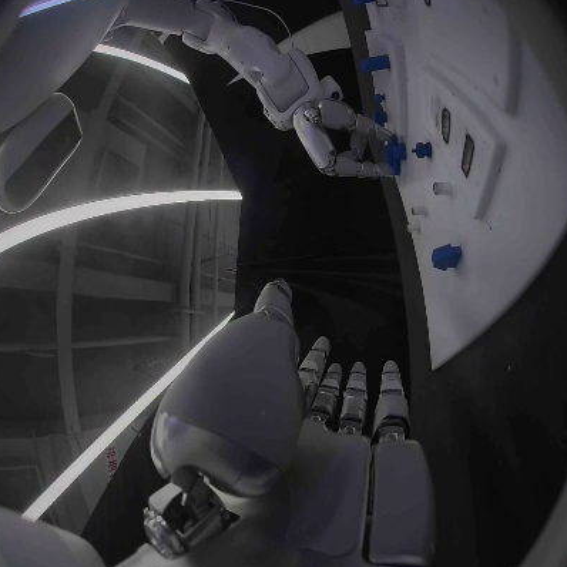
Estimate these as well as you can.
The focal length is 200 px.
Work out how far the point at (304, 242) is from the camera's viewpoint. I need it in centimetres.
Estimated at 120.7 cm.
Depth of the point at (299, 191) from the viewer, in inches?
53.5 in, roughly.
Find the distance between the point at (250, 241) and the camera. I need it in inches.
57.2 in from the camera.
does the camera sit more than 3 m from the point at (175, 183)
nope
